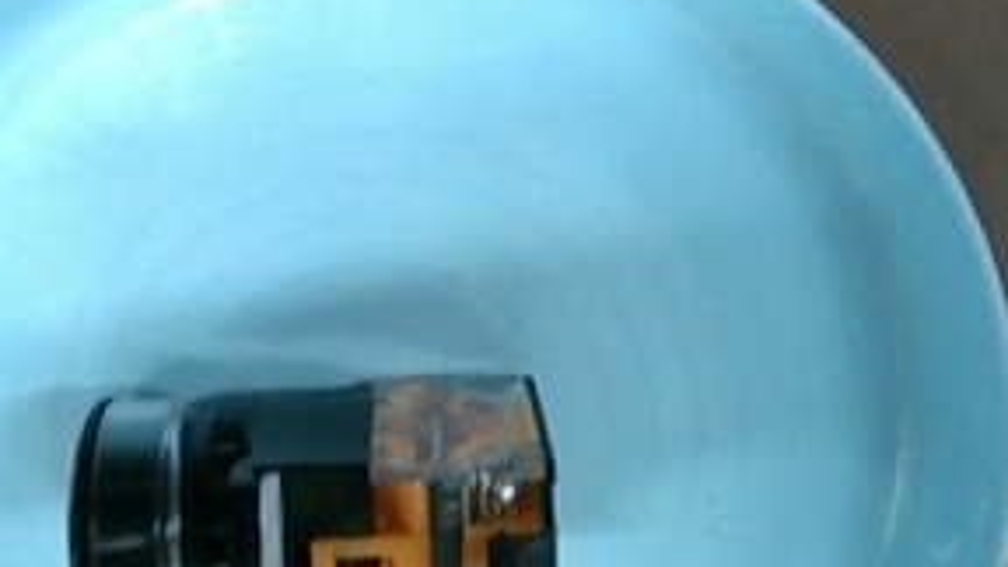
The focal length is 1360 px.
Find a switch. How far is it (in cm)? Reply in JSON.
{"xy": [334, 519], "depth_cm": 18.0}
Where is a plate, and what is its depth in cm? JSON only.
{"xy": [372, 78], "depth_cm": 19.5}
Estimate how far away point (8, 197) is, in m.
0.199
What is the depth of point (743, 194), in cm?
19.7
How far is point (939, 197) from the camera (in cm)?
18.7
